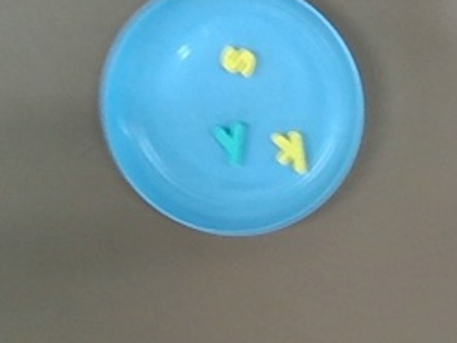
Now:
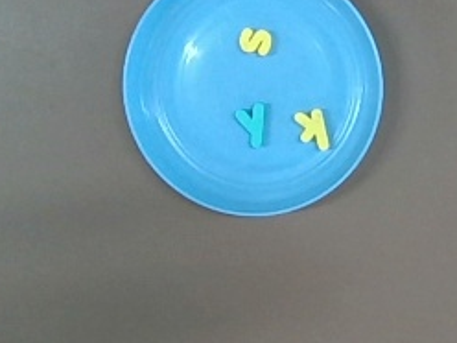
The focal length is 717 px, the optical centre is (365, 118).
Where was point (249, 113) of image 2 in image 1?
[228, 131]
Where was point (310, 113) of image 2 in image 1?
[288, 135]
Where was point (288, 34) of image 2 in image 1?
[271, 55]
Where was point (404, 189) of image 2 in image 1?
[376, 214]
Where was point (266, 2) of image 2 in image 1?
[251, 22]
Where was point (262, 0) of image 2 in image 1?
[247, 20]
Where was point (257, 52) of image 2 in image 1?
[239, 71]
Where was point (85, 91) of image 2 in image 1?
[63, 97]
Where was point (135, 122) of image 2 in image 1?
[112, 134]
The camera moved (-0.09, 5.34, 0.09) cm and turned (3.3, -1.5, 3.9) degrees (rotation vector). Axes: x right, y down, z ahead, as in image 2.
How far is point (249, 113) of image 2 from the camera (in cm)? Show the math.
Match in image 1: (228, 131)
Lens distortion: small
Without the rotation = (228, 131) rotated by (-3.3, 1.5, -3.9) degrees = (250, 181)
Parallax in y = 181 − 113 = 68 px
Pixels from centre = 181 − 118 = 63 px
Depth = (focal length × move down − pixels from centre × move ahead) ÷ parallax = (717 × 5.34 − 63 × 0.09) ÷ 68 = (3828.78 − 5.67) ÷ 68 = 3823.11 ÷ 68 = 56.2 cm
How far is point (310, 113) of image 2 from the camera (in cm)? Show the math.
Match in image 1: (288, 135)
Lens distortion: small
Without the rotation = (288, 135) rotated by (-3.3, 1.5, -3.9) degrees = (309, 181)
Parallax in y = 181 − 113 = 68 px
Pixels from centre = 181 − 118 = 63 px
Depth = (focal length × move down − pixels from centre × move ahead) ÷ parallax = (717 × 5.34 − 63 × 0.09) ÷ 68 = (3828.78 − 5.67) ÷ 68 = 3823.11 ÷ 68 = 56.2 cm
